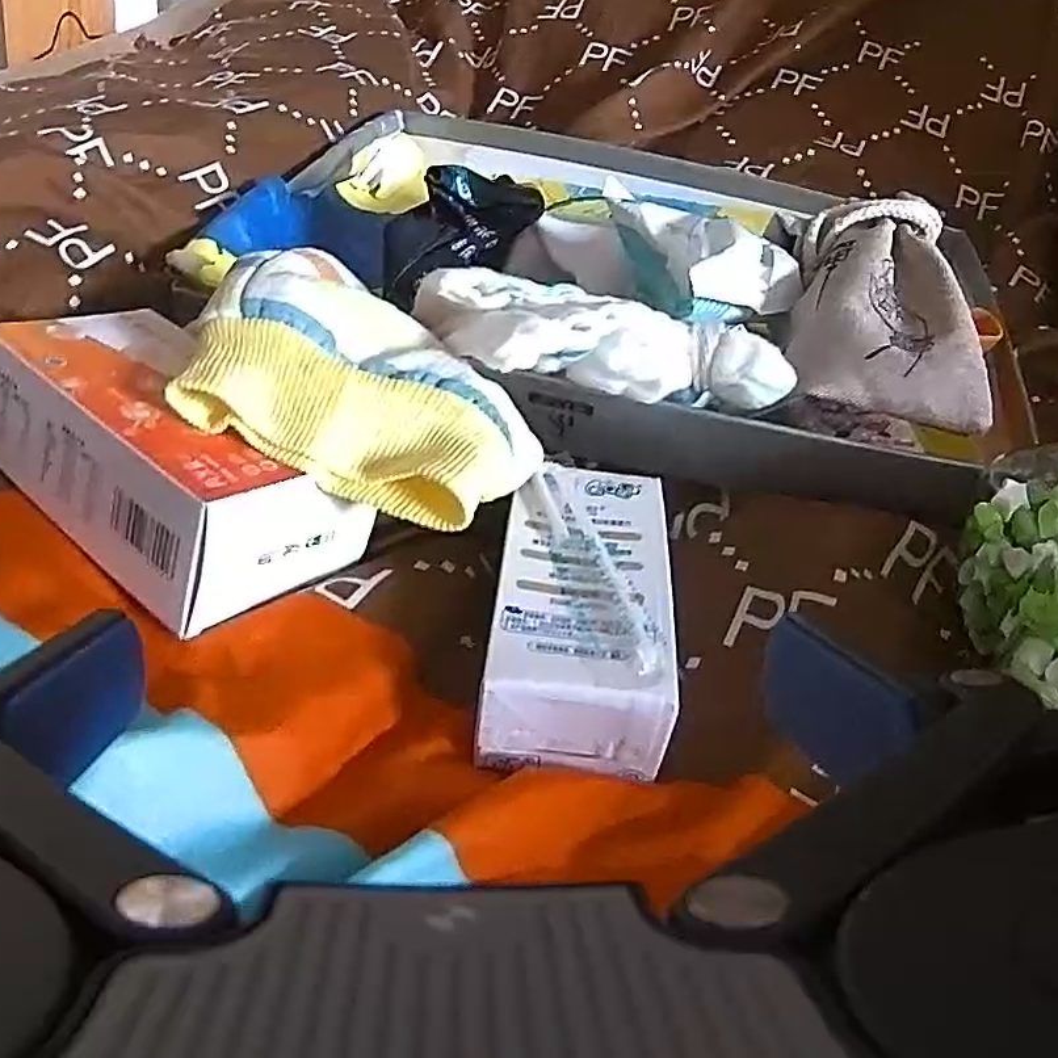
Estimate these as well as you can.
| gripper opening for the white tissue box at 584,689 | 5.2 centimeters. |
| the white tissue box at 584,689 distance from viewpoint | 24.4 centimeters. |
